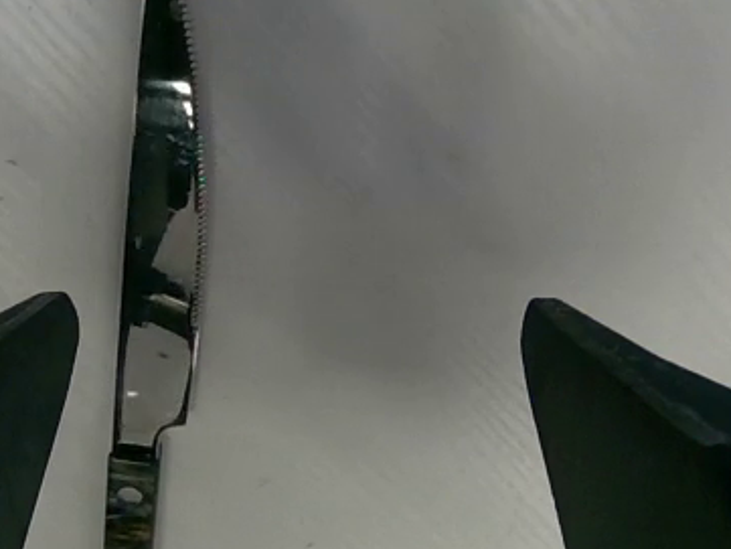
How much distance lies between the knife located at column 165, row 270 and the surface at column 440, row 420, point to point? (in meters) Answer in JSON.
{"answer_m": 0.076}
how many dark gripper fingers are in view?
two
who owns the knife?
can't tell from the photo
Quick check: how far is the surface at column 244, row 59 from the surface at column 570, row 519? (in meters) Answer in JSON.
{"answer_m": 0.101}
is the camera less than 0.05 metres away from the surface at column 570, row 519
Answer in JSON.
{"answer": false}
Where along the depth axis is the surface at column 440, row 420, counting from the camera? (in meters) Answer in JSON.
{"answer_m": 0.196}
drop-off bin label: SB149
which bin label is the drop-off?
The drop-off bin label is SB149.
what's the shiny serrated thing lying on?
It's lying on a pale grey surface.
